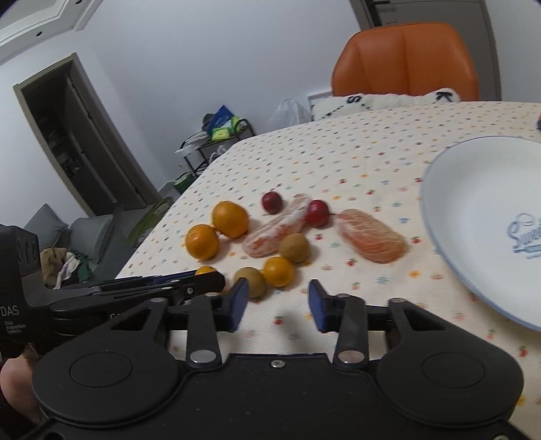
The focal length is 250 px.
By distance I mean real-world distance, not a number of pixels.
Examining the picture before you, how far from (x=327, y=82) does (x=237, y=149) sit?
130.0 cm

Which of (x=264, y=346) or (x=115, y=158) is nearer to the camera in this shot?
(x=264, y=346)

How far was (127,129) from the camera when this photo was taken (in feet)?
7.29

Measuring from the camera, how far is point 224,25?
1342mm

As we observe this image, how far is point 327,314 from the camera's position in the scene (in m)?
0.09

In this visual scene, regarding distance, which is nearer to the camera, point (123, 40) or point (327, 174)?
point (327, 174)

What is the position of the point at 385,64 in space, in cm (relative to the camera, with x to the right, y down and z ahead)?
(33.1, -49.2, 61.5)

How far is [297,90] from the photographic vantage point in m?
1.58

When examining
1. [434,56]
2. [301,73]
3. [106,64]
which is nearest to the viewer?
[434,56]

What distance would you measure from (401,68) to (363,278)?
72.9cm

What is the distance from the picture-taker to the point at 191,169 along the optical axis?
2116 mm

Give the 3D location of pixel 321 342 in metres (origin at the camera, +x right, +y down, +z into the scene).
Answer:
(0.029, 0.079, 0.155)

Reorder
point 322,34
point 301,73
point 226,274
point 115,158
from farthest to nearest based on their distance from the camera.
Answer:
point 115,158, point 301,73, point 322,34, point 226,274

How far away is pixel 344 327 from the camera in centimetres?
7.4

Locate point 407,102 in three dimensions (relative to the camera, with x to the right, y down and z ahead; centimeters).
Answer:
(34.9, -32.8, 56.1)

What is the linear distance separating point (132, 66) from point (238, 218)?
245.4 centimetres

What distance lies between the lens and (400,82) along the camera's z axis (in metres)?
0.62

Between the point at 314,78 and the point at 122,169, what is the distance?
2271 millimetres

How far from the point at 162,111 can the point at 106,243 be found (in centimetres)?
138.9

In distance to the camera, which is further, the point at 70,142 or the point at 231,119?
the point at 70,142

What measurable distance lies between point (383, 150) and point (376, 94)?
524mm

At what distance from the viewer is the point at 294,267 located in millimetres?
215

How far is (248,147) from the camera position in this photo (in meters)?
0.51
